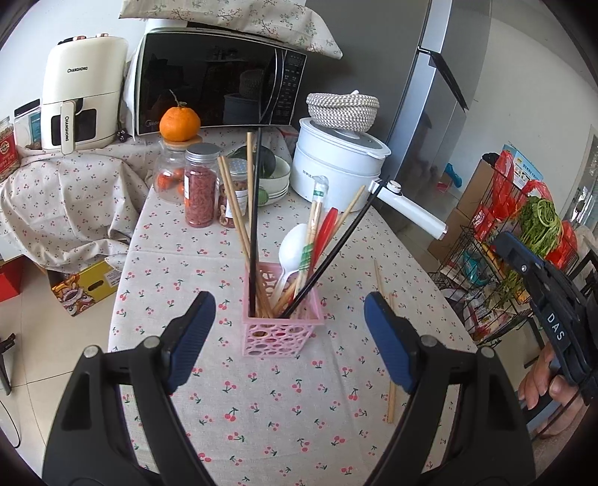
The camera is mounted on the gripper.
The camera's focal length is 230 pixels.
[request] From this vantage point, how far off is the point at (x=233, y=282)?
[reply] The camera is 33.4 centimetres from the point at (x=233, y=282).
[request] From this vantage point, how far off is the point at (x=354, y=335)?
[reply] The camera is 30.5 centimetres from the point at (x=354, y=335).
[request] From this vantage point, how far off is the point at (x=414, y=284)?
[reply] The camera is 41.7 centimetres from the point at (x=414, y=284).
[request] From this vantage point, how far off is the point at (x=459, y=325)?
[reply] The camera is 34.2 centimetres from the point at (x=459, y=325).
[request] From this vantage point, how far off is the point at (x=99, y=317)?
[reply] The camera is 46.4 centimetres from the point at (x=99, y=317).
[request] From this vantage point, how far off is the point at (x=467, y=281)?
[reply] The camera is 45.5 centimetres from the point at (x=467, y=281).
